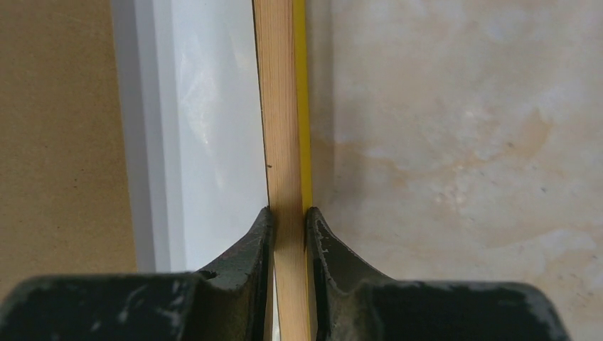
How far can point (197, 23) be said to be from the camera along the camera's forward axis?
14.2cm

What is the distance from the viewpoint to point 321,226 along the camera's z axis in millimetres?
116

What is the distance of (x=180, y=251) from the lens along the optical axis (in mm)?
185

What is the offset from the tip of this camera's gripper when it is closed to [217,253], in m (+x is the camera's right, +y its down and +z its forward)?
(-0.045, 0.026, 0.029)

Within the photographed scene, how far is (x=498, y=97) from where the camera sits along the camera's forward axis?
12.1 centimetres

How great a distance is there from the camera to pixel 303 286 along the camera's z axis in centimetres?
14.5

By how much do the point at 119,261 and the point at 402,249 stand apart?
160 millimetres

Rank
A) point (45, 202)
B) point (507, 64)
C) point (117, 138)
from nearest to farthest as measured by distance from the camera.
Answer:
point (507, 64) < point (45, 202) < point (117, 138)

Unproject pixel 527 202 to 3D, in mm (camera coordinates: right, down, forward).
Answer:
(96, 13, 130)

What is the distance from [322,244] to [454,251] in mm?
80

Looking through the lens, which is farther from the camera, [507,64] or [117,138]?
[117,138]

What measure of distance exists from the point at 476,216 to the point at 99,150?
184 millimetres

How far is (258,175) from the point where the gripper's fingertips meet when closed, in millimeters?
27

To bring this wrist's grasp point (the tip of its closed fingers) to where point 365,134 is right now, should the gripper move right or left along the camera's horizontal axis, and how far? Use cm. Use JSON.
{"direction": "right", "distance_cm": 3.2}

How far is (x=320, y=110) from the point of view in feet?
0.46

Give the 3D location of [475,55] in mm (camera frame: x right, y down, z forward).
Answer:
(68, -46, 118)

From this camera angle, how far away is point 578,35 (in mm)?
109

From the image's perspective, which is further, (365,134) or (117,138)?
(117,138)

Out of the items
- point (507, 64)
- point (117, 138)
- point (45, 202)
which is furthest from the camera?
point (117, 138)

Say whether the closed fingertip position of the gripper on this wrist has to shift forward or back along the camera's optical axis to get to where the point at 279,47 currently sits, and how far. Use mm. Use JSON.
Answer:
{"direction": "back", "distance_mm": 26}

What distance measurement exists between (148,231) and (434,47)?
181mm

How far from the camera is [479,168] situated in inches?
5.13

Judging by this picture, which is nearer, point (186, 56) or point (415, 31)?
point (415, 31)

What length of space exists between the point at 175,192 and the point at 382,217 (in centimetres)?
11.4

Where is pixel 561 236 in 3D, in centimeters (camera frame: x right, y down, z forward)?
(11.1, 2.8, 13.0)

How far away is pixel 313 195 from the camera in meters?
0.15

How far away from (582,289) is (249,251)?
5.88 inches
